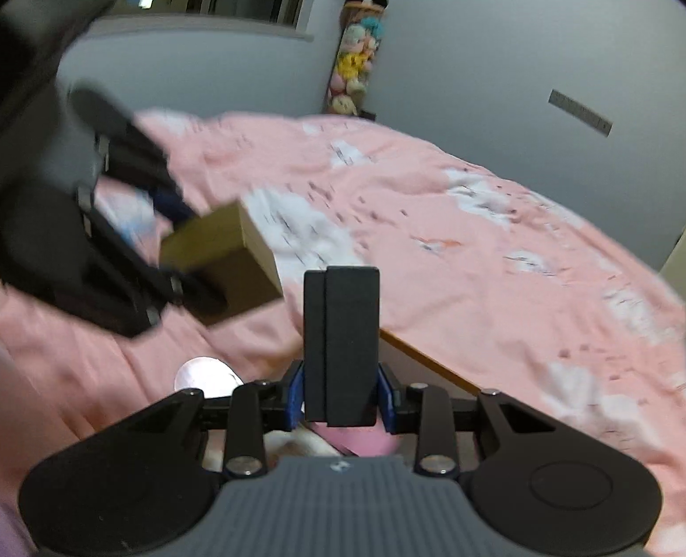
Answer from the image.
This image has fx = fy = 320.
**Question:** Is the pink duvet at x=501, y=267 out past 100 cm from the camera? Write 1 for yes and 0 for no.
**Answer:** 0

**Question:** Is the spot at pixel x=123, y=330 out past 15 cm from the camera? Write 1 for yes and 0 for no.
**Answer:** 0

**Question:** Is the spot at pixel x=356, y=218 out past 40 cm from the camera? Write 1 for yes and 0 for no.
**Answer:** 1

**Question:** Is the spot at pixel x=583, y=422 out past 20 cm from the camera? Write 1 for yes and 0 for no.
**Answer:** 1

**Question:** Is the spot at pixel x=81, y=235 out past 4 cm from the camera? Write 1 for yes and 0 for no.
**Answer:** 1

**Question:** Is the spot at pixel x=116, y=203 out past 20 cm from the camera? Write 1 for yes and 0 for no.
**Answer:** 1

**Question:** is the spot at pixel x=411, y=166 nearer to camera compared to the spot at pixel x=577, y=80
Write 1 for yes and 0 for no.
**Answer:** 1

